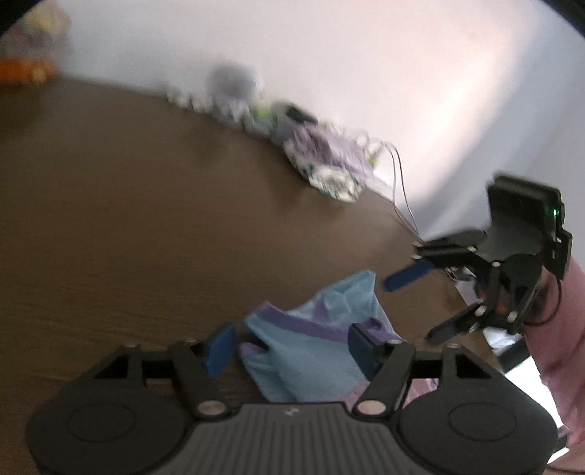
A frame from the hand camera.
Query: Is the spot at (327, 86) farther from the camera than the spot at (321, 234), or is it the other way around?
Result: The spot at (327, 86)
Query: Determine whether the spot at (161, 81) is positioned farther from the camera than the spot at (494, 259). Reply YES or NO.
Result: YES
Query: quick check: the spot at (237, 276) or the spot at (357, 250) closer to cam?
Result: The spot at (237, 276)
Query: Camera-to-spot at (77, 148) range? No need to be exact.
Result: 10 inches
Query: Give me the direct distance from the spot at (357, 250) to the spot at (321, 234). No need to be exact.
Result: 3 inches
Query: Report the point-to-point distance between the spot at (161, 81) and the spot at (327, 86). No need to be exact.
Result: 16 inches
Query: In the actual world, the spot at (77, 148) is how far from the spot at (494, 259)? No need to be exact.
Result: 20 inches
